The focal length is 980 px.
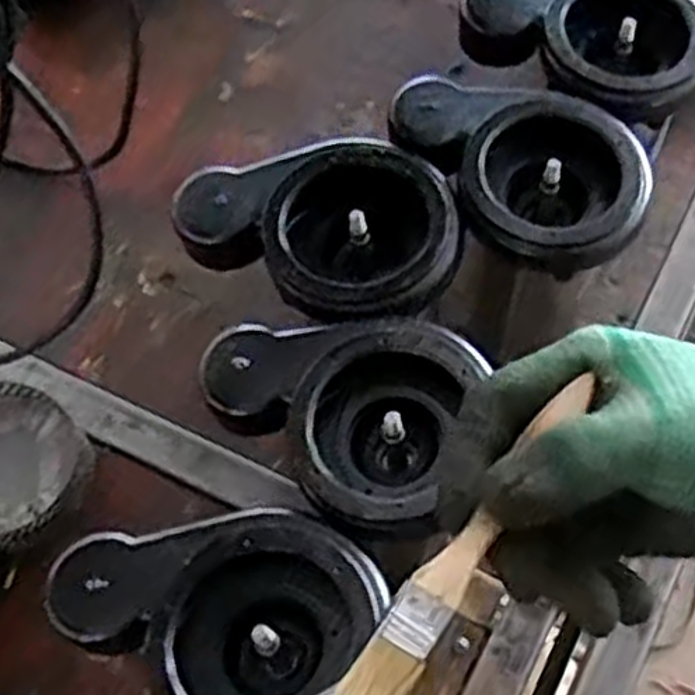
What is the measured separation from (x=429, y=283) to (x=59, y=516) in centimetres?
30.6

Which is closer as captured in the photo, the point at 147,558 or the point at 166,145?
the point at 147,558

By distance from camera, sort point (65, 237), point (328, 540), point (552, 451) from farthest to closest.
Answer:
1. point (65, 237)
2. point (328, 540)
3. point (552, 451)

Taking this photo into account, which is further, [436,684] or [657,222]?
[657,222]

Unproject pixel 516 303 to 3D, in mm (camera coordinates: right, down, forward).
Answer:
(126, -33, 715)

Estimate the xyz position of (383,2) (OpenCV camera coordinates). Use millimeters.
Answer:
(34, -311, 891)

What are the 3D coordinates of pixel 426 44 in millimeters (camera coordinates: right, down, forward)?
(71, -264, 855)

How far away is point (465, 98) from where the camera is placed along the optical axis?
608mm

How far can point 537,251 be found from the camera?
565mm

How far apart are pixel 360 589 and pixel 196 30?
589mm

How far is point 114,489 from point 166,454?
4.3 centimetres

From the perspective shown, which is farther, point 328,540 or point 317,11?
point 317,11

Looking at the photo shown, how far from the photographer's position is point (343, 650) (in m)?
0.490

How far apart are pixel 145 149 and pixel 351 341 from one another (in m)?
0.378

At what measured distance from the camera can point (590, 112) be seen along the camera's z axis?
1.956ft

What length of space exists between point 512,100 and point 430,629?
39.2 centimetres

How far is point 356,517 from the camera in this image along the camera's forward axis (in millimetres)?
503

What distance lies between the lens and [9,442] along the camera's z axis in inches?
27.61

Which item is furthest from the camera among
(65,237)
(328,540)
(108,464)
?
(65,237)

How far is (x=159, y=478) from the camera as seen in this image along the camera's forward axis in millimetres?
712

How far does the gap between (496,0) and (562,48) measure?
60 millimetres

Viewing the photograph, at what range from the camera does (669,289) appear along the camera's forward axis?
2.516 feet

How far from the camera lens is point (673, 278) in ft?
2.517
